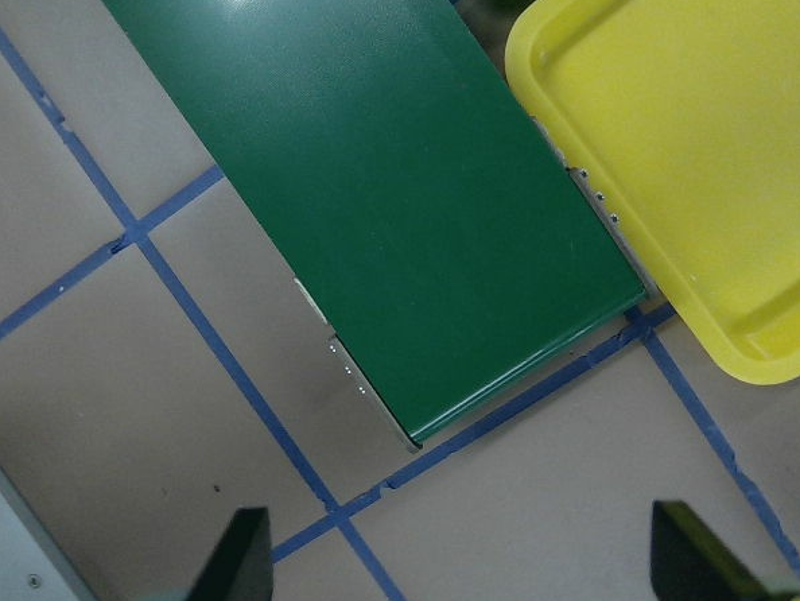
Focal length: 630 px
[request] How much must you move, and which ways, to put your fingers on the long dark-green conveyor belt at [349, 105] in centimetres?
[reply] Left: 4.5 centimetres, up: 13.7 centimetres, forward: 18.5 centimetres.
